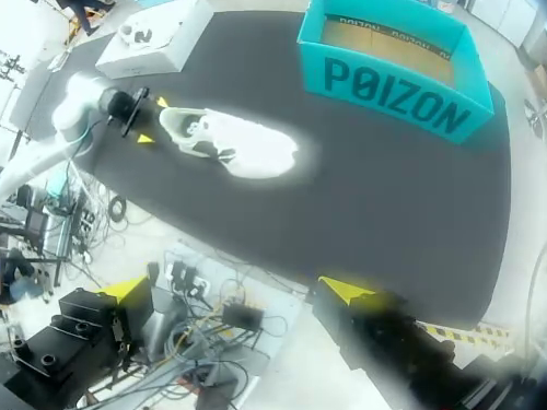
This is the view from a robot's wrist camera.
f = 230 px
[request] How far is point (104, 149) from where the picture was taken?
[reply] 23 in
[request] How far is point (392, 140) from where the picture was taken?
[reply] 17 in
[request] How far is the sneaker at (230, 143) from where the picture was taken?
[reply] 16 in
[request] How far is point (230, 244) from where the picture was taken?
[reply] 18 in
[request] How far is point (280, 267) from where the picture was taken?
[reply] 17 in
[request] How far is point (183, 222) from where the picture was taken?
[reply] 19 in
